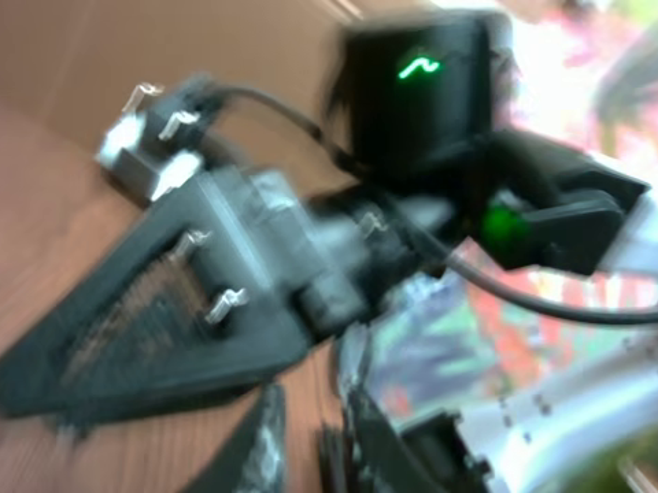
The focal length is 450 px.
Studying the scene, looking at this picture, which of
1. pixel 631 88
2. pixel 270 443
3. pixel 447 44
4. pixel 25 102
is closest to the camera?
pixel 270 443

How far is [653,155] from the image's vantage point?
0.87 meters

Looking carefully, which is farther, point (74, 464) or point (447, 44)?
point (74, 464)

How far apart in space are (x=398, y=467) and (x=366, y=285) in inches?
5.14

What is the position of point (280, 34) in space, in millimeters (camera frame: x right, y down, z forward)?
(-79, -341, 714)

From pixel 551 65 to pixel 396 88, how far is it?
74.0 cm

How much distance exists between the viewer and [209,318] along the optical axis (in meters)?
0.14

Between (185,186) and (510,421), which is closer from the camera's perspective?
(185,186)

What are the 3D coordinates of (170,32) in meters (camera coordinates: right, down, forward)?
(-0.250, -0.339, 0.696)

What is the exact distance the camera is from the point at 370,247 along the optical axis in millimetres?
193

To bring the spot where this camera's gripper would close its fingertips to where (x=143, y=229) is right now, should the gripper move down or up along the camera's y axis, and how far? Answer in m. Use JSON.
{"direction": "up", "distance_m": 0.039}

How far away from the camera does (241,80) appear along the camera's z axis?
738 millimetres

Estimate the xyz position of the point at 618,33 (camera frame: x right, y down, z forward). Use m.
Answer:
(0.498, -0.366, 0.767)

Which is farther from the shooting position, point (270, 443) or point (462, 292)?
point (462, 292)

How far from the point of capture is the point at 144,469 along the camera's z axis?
366 millimetres

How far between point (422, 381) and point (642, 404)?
2.485 feet

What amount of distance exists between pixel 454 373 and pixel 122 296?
3.378 feet

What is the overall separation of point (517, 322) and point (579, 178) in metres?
0.87

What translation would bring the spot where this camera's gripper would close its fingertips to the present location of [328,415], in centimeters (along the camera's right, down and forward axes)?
(0.2, 18.6, 48.1)

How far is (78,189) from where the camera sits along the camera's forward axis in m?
0.66

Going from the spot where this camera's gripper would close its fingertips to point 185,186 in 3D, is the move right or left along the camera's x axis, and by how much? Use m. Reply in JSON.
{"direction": "left", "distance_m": 0.042}

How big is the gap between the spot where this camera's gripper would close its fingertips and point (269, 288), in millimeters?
46

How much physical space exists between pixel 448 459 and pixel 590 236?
0.21 meters

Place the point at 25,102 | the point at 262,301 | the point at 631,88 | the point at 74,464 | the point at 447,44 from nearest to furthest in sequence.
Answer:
the point at 262,301, the point at 447,44, the point at 74,464, the point at 25,102, the point at 631,88

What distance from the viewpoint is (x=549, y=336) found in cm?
102.6

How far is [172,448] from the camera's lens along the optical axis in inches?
15.63

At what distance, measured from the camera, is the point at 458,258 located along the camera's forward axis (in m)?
0.23
